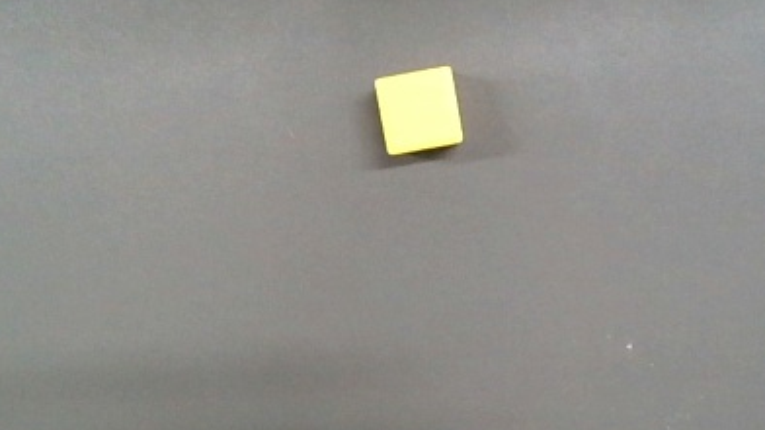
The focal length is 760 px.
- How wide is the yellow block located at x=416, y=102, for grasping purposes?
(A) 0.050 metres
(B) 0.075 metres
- A
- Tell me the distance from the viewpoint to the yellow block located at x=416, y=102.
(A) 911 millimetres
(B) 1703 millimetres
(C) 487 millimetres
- C
